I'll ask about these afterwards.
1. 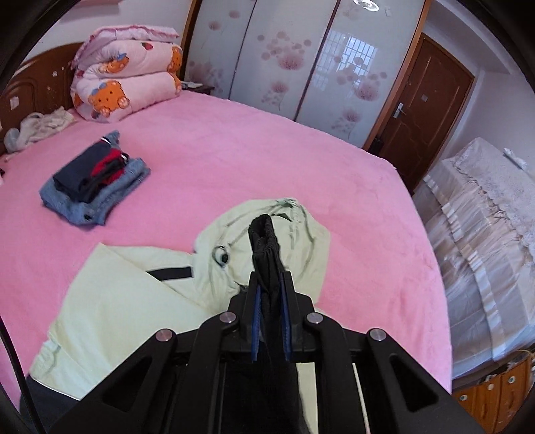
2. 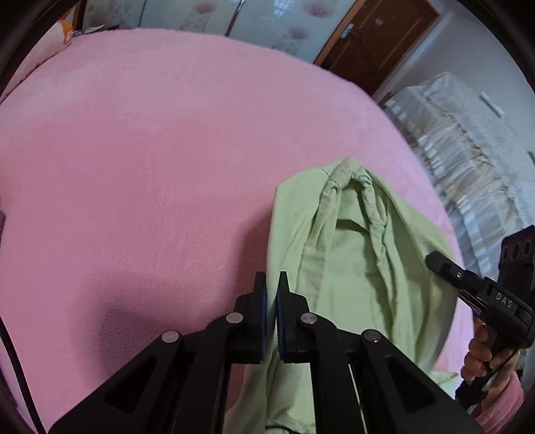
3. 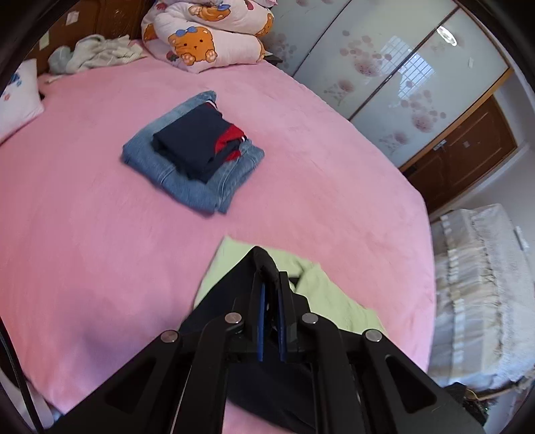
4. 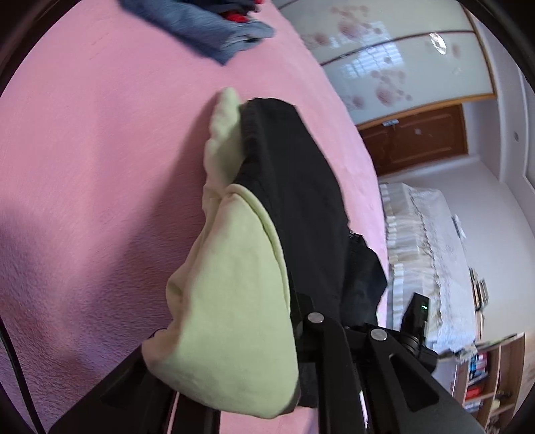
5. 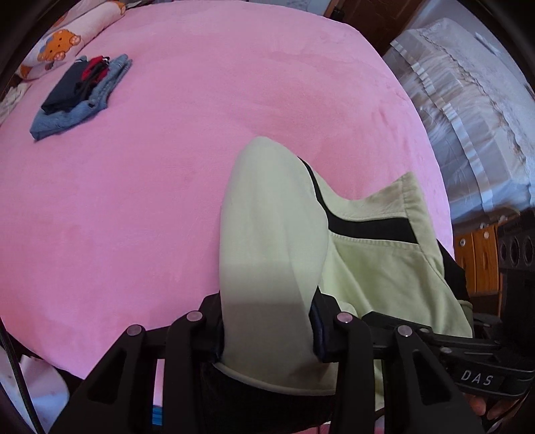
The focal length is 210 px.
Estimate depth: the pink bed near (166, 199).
roughly 324 mm
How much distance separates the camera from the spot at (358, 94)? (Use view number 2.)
roughly 639 mm
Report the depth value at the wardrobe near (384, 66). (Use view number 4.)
roughly 1246 mm
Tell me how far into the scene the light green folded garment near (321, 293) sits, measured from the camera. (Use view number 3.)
roughly 429 mm
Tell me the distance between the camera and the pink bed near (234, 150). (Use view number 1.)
roughly 634 mm
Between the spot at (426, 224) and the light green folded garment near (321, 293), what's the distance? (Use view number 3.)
roughly 1092 mm
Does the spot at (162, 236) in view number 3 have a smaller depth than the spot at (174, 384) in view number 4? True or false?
false
